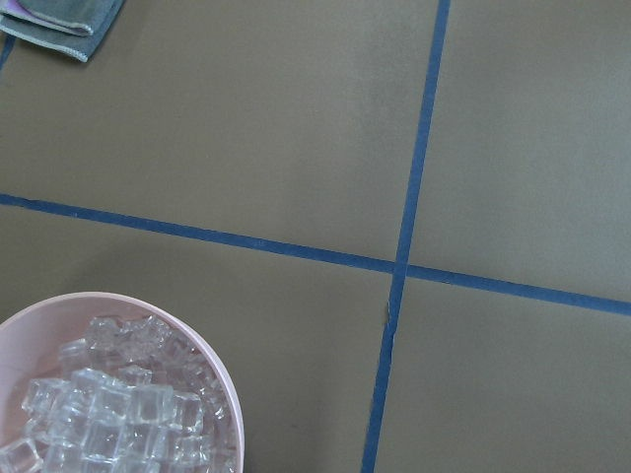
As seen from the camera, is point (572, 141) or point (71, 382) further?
point (572, 141)

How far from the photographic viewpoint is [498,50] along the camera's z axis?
400 mm

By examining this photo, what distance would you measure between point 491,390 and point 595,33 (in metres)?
0.319

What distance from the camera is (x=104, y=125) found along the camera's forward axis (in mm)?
419

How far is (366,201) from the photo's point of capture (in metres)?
0.388

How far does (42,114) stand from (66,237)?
0.122 m

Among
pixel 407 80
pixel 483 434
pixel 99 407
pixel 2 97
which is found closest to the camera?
pixel 99 407

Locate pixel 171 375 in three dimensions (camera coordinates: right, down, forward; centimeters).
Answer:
(-10.9, 10.6, 34.1)

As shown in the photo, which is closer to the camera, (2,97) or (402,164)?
(402,164)

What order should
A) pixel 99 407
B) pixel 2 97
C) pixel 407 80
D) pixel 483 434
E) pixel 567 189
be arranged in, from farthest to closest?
pixel 2 97 → pixel 407 80 → pixel 567 189 → pixel 483 434 → pixel 99 407

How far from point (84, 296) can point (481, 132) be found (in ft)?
1.088

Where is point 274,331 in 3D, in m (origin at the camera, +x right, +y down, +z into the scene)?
(-0.035, 0.080, 0.377)

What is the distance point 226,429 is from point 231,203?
0.596ft

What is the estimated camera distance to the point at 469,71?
0.399 meters

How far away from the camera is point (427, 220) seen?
1.251 feet

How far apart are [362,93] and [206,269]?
8.11 inches

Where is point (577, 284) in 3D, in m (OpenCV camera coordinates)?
(0.208, 0.040, 0.364)

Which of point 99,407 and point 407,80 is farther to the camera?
point 407,80

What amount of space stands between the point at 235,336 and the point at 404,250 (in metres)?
0.158

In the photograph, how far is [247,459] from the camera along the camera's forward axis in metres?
0.363

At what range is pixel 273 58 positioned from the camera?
0.416 m

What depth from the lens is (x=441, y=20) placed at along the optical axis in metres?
0.408

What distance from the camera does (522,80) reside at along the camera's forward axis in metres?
0.394
